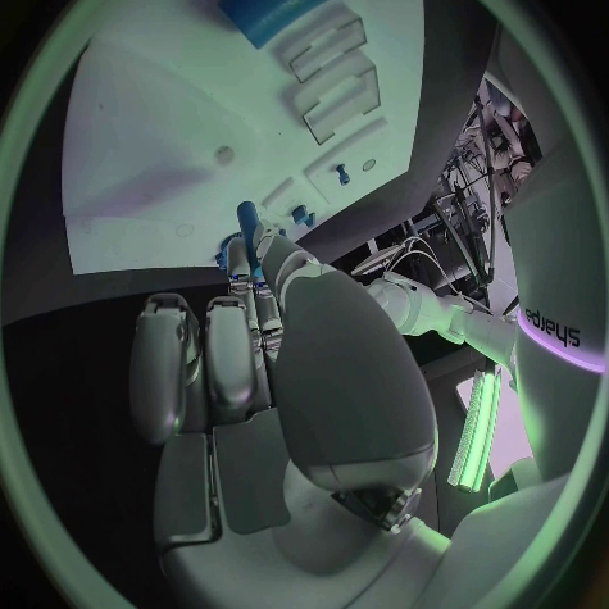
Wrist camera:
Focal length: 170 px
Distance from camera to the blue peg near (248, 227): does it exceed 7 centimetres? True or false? True.
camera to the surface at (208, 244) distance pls 23.6 centimetres.
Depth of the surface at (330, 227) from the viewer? 40.5 centimetres.
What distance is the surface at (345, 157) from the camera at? 18.3 centimetres.
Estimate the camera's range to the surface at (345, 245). 61.4 centimetres.
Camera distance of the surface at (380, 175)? 25.2 centimetres.
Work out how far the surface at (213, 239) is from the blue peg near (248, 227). 14.3 centimetres.
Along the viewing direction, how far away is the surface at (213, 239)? 23.2 centimetres.
